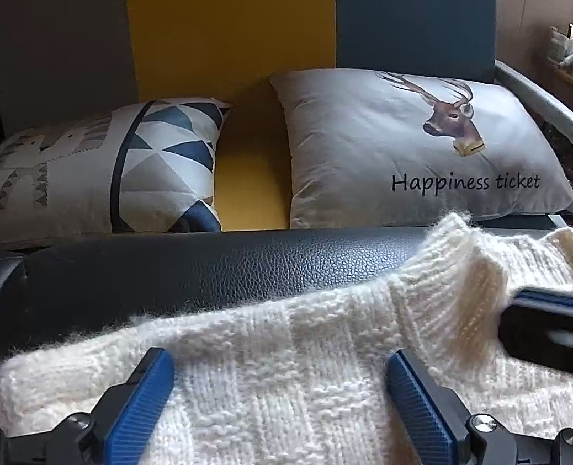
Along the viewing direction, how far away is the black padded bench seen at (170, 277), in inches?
about 6.2 inches
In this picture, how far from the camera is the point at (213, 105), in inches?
about 22.1 inches
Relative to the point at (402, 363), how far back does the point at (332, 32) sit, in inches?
about 17.5 inches
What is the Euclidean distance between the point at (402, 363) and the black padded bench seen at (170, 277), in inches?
about 4.5 inches
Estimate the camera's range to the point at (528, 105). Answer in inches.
about 20.6 inches
